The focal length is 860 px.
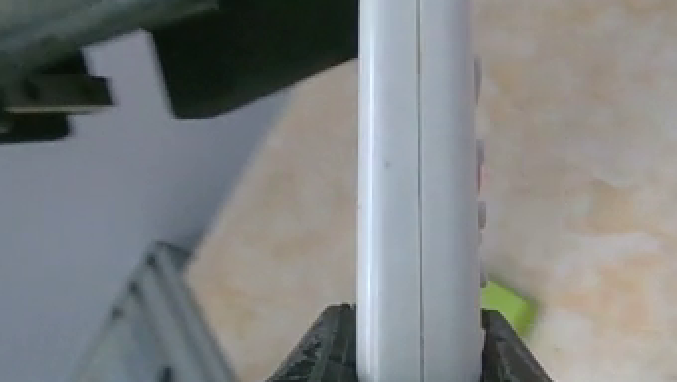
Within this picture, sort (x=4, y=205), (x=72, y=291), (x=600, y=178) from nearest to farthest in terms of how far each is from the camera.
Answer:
(x=600, y=178) < (x=4, y=205) < (x=72, y=291)

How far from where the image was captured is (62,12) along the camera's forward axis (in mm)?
142

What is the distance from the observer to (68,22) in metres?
0.142

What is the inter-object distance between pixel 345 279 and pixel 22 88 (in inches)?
13.60

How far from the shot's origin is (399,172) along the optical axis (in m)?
0.116

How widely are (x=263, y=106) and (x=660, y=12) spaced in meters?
0.390

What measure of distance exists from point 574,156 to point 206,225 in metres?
0.418

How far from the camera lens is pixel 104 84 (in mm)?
245

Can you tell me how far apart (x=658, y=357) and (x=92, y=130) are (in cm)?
48.4

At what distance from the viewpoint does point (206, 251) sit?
0.695 m

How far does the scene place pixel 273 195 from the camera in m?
0.647

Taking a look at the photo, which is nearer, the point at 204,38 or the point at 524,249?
the point at 204,38

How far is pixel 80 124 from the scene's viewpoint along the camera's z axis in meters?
0.687

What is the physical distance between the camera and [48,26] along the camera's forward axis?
0.471 feet

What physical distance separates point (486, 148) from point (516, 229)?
6.1 cm

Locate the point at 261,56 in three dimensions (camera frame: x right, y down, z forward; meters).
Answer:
(-0.020, -0.036, 0.239)

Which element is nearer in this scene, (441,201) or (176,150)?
(441,201)

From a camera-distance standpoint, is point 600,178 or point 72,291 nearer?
point 600,178

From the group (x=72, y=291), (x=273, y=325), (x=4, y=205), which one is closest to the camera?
(x=273, y=325)

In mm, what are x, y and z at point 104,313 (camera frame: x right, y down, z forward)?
(-200, 107, 773)

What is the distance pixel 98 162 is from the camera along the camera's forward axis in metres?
0.708

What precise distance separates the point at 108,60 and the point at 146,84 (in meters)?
0.034

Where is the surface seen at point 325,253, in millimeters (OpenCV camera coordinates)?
(-7, 41, 570)
